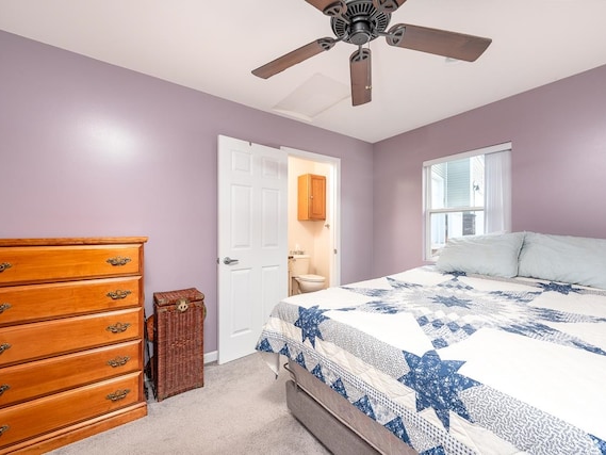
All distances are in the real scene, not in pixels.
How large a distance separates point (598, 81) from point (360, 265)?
2976mm

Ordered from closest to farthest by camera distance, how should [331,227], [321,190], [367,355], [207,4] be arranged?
[367,355] < [207,4] < [331,227] < [321,190]

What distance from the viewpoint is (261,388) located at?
2.13 metres

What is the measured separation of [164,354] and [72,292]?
29.5 inches

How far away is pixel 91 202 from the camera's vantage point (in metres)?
2.12

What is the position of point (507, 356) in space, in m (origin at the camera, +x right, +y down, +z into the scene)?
(0.68, 0.43, 0.86)

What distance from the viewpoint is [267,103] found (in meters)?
2.82

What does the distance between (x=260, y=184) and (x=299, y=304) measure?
1619 millimetres

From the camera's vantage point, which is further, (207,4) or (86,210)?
(86,210)

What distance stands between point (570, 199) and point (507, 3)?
1.72 metres

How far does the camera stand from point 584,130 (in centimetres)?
218

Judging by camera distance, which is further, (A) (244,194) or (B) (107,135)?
(A) (244,194)

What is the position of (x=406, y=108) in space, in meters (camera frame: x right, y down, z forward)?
(1.14, -1.30, 2.89)

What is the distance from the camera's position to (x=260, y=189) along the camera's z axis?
285cm

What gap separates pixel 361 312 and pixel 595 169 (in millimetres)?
2437

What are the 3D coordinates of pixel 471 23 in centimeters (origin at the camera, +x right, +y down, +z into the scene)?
(108, -130, 168)

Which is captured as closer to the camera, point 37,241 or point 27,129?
point 37,241

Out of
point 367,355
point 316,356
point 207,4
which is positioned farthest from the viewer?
point 207,4

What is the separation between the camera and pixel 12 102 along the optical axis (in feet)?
6.21

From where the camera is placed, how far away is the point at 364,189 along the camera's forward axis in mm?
3973

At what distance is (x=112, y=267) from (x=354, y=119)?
2805 millimetres

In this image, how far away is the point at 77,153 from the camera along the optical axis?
6.83 ft

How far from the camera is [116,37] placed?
191 centimetres
